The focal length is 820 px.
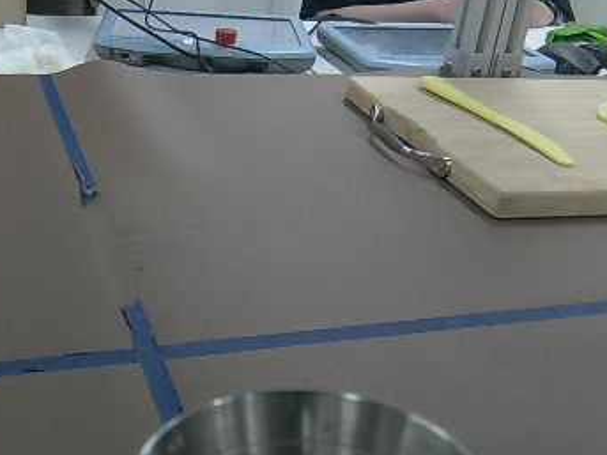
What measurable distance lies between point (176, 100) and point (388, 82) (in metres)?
0.17

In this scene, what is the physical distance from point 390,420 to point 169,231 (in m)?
0.26

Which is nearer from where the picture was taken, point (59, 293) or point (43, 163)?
point (59, 293)

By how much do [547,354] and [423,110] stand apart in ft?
0.94

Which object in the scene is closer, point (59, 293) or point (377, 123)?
point (59, 293)

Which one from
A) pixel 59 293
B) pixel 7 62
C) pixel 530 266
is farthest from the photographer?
pixel 7 62

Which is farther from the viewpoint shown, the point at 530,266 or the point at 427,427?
the point at 530,266

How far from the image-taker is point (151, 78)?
0.68 m

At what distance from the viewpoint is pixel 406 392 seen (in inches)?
13.15

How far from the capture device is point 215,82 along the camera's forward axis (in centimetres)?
69.7

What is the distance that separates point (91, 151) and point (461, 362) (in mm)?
285

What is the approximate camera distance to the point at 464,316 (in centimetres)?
39.5

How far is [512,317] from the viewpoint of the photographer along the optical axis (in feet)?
1.31

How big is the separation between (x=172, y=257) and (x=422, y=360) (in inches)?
5.36

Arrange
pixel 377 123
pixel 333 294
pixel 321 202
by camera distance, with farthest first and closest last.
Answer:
pixel 377 123
pixel 321 202
pixel 333 294

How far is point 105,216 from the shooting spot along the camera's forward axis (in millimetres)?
444

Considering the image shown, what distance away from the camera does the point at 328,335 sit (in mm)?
365

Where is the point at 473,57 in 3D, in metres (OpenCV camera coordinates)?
(0.150, -0.151, 0.767)

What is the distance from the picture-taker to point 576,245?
0.49 m

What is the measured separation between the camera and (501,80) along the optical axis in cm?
73.1

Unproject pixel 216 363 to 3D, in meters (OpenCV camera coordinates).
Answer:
(-0.036, 0.056, 0.334)

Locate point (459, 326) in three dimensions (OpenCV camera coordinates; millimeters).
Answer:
(72, 46, 386)
